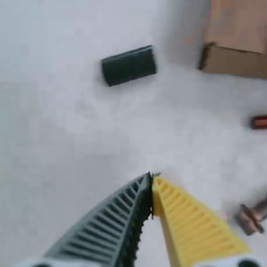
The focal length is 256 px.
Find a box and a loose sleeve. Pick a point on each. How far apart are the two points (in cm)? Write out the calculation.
Box: at (257, 61), depth: about 14.3 cm
Loose sleeve: at (129, 66), depth: about 15.5 cm
Difference in the image plane: about 7.3 cm
Depth difference = 15.5 - 14.3 = 1.2 cm
Distance = sqrt(difference in the image plane^2 + depth difference^2) = sqrt(7.3^2 + 1.2^2) = 7.4 cm
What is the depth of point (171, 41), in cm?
17.2
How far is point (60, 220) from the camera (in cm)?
16.9
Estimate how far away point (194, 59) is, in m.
0.170
